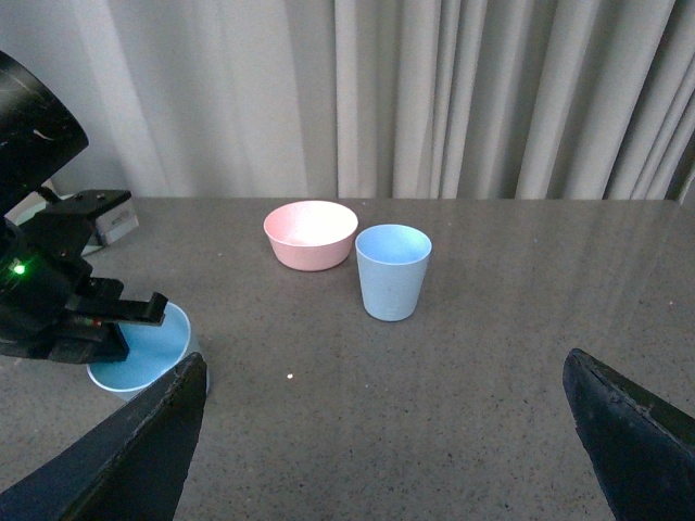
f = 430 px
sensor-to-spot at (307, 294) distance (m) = 0.51
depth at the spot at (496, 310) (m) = 0.49
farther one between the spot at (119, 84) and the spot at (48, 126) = spot at (119, 84)
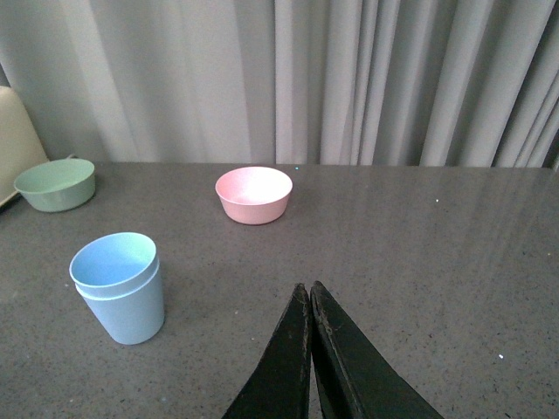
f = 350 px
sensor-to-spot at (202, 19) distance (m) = 0.58
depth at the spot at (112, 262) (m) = 0.36
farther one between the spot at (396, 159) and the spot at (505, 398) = spot at (396, 159)
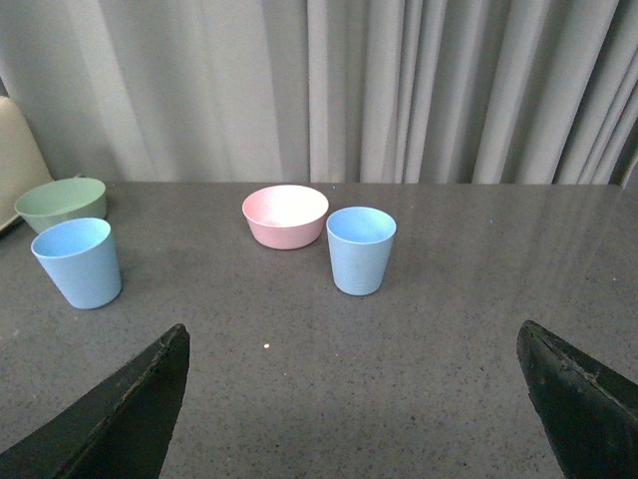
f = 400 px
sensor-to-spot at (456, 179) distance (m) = 0.76
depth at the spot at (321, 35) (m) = 0.58
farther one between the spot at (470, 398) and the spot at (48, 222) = spot at (48, 222)
